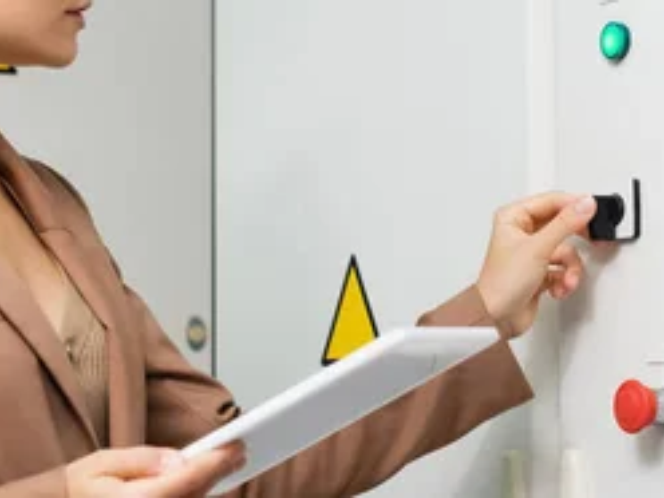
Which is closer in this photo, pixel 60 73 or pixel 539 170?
pixel 539 170

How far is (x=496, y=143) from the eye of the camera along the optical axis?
1590mm

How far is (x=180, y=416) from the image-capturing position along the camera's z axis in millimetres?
1560

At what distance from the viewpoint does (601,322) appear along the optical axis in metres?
1.47

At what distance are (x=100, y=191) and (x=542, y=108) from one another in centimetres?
67

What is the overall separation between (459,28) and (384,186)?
183mm

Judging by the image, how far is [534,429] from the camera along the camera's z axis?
1.56m

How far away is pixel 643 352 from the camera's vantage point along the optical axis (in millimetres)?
1417

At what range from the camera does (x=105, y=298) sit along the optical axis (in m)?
1.40

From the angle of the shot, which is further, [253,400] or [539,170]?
[253,400]

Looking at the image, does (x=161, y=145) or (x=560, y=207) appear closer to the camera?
(x=560, y=207)

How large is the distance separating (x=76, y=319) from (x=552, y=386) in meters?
0.44

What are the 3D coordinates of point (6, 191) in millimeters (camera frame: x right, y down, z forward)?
(-275, -49, 1452)

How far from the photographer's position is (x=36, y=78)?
2.00 meters

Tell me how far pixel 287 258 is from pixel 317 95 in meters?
0.18

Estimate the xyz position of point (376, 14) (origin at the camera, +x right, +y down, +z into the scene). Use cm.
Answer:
(4, -24, 175)

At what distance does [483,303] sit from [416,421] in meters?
0.14

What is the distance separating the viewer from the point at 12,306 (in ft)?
4.10

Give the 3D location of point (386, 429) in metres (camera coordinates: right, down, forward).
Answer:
(0.05, 0.16, 1.54)

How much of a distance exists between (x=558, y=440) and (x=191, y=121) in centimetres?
72

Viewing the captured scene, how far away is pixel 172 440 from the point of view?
1566mm
